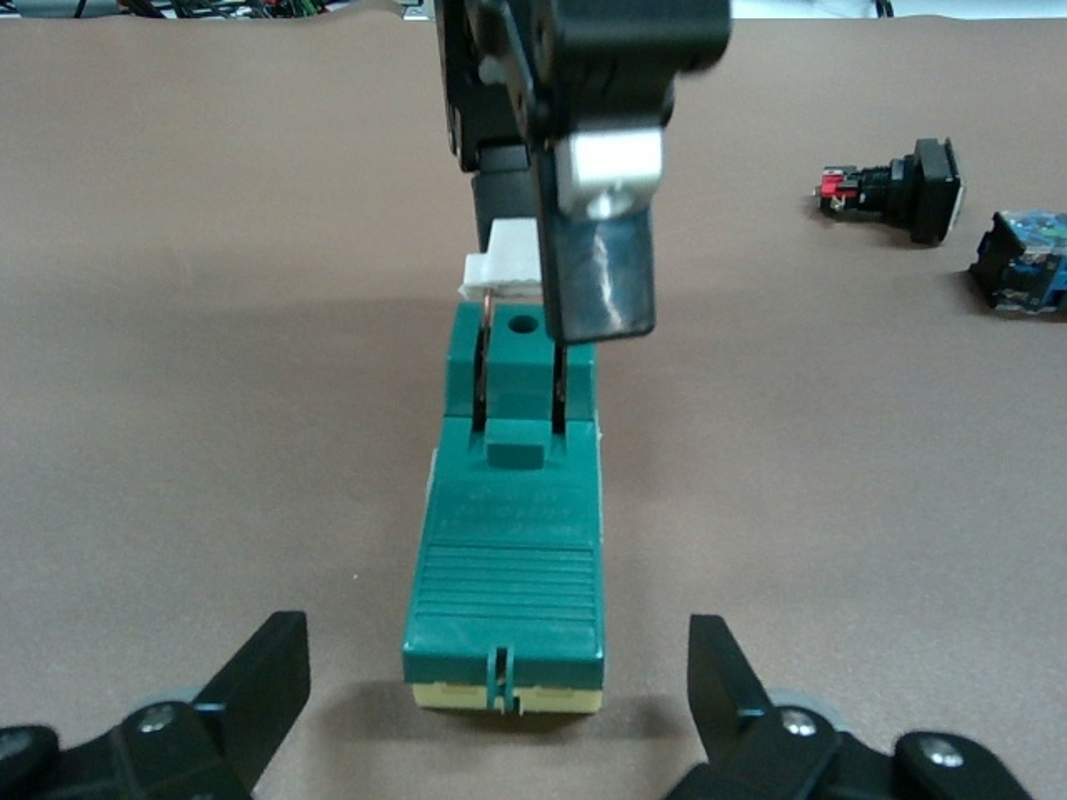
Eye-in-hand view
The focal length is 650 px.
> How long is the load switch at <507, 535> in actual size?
Somewhere around 4 inches.
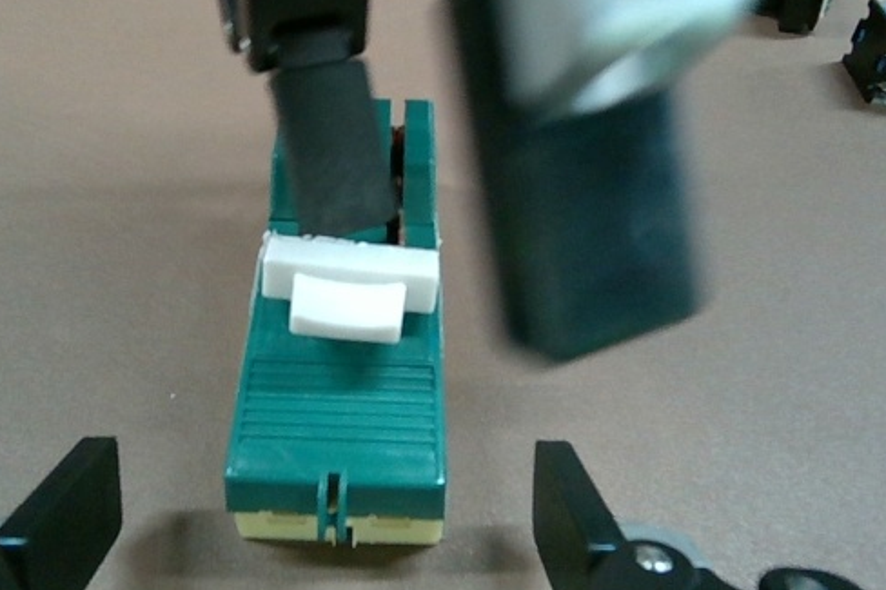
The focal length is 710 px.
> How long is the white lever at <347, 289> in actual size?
Somewhere around 1 inch.
